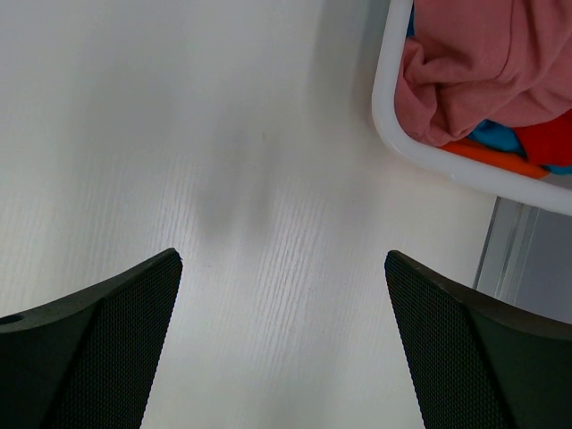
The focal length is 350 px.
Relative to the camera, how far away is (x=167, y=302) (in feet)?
0.44

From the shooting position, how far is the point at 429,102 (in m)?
0.22

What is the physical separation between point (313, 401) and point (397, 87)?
11.26 inches

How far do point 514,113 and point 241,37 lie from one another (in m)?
0.21

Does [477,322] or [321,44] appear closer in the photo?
[477,322]

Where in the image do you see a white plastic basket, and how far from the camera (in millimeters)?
(383,89), 208 millimeters

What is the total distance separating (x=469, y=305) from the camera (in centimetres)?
8.7

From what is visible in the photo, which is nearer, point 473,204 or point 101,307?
point 101,307

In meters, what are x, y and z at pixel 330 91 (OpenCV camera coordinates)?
(0.037, -0.106, 0.303)

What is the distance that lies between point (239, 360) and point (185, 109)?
223 mm

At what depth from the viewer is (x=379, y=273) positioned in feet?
1.08

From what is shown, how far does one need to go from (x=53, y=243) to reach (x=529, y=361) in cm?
31.7

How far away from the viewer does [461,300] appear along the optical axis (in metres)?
0.09

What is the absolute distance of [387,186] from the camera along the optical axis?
32.2 centimetres

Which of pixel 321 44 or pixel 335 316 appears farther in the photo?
pixel 335 316

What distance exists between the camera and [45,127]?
0.882 ft

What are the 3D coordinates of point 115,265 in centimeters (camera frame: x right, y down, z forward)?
(-14.2, 4.3, 28.8)

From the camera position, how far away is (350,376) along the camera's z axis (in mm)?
336
